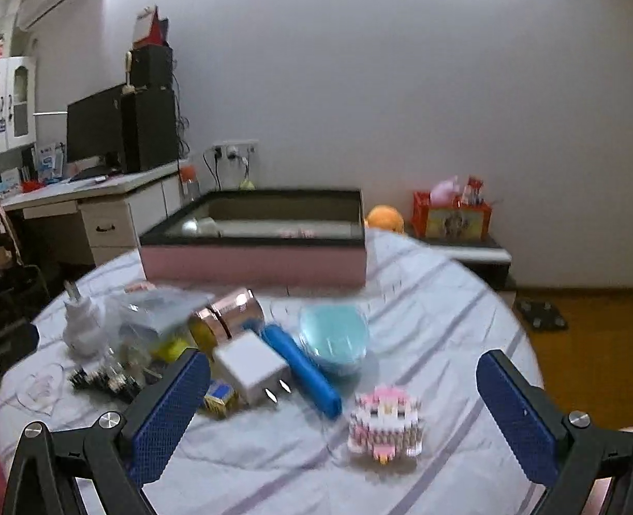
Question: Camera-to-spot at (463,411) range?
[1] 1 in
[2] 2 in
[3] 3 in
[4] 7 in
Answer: [4] 7 in

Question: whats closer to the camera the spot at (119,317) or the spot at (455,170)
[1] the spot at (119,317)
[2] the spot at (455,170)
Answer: [1] the spot at (119,317)

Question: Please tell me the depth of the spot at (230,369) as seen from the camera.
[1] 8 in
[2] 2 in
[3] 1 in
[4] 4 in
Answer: [1] 8 in

